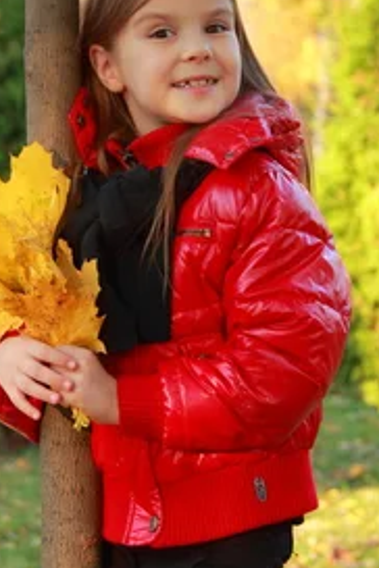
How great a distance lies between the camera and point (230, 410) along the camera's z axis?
2.26 metres

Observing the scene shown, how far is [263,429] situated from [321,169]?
5709mm

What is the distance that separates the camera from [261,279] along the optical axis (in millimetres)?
2287

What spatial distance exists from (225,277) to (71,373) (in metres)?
0.27

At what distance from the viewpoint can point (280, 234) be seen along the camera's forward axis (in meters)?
2.31

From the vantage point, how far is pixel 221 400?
226cm

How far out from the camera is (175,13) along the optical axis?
2492 mm

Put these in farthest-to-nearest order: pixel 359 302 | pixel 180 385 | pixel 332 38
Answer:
pixel 332 38
pixel 359 302
pixel 180 385

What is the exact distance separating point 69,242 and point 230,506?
1.54 ft

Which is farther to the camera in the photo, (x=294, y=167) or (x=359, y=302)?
(x=359, y=302)

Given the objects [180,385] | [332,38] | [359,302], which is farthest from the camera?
[332,38]

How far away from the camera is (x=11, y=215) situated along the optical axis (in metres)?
2.38

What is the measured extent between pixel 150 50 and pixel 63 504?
0.73 m

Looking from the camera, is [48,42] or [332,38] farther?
[332,38]

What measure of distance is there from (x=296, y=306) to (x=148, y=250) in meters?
0.25

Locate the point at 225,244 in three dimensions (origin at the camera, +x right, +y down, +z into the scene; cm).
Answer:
(5, -6, 233)

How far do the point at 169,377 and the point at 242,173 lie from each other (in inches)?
12.6

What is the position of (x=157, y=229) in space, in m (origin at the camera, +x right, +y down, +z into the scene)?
(-0.05, -0.08, 2.36)

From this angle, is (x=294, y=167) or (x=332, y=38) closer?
(x=294, y=167)

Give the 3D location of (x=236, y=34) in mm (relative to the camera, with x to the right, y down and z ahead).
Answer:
(77, -410, 2588)

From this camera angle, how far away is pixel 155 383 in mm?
2311

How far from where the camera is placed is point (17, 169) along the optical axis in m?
2.41

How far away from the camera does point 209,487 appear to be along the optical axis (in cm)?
237
